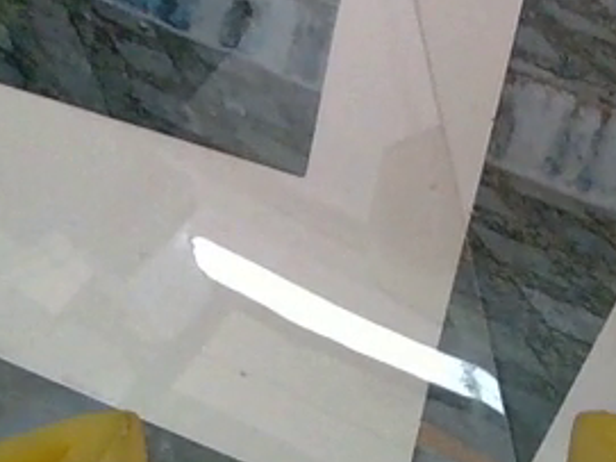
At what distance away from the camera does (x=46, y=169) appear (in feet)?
0.491

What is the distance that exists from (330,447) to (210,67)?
0.200 ft

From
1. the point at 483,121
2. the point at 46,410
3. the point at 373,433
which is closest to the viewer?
the point at 483,121

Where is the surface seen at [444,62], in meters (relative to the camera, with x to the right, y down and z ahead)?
(0.018, -0.023, 0.117)

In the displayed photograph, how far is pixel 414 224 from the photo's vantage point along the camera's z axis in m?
0.125

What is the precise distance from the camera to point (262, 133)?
13.1cm

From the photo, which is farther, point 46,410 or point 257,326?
point 46,410

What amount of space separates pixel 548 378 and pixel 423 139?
0.037m

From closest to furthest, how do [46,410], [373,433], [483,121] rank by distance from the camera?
[483,121]
[373,433]
[46,410]

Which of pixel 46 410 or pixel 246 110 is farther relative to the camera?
pixel 46 410

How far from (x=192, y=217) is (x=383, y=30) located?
4.3 centimetres

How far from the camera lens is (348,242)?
5.13 inches

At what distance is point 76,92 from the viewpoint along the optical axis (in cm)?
14.3

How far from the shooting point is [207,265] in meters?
0.142

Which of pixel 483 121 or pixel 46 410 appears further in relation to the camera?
pixel 46 410

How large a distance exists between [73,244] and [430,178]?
0.064m

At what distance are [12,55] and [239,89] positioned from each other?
0.042 meters

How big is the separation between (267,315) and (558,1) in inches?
2.52

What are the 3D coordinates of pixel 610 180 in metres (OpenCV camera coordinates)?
(0.039, -0.006, 0.113)

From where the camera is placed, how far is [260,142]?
13.2 cm

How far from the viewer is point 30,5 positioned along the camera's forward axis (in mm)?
142

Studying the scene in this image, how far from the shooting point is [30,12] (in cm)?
14.3

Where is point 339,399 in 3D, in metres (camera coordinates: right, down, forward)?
(0.005, 0.025, 0.138)
